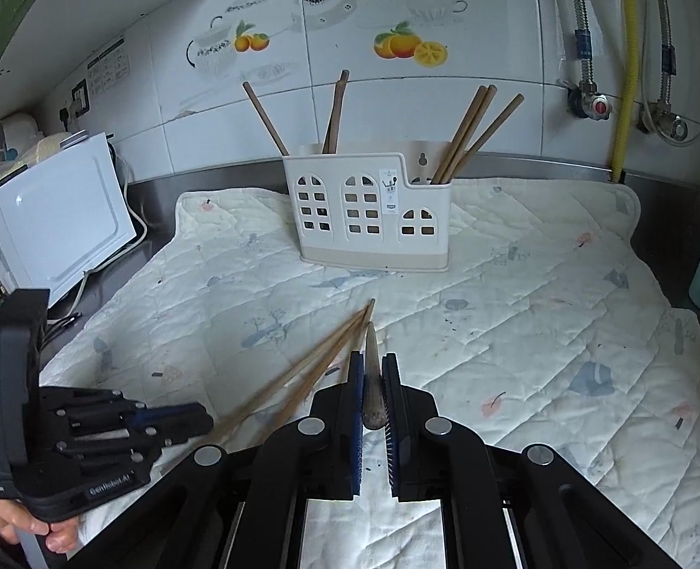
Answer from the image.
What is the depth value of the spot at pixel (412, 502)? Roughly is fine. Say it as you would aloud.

Seventeen centimetres.

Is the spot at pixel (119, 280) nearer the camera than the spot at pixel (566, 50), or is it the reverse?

The spot at pixel (566, 50).

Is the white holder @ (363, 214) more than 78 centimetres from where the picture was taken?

No.

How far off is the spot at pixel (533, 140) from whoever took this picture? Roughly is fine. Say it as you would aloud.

Thirty-eight centimetres.

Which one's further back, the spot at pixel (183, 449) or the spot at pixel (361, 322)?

The spot at pixel (361, 322).

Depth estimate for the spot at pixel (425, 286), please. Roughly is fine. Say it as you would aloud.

Thirty-six centimetres.

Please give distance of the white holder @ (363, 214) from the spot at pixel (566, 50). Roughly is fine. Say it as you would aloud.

Thirty-seven centimetres.

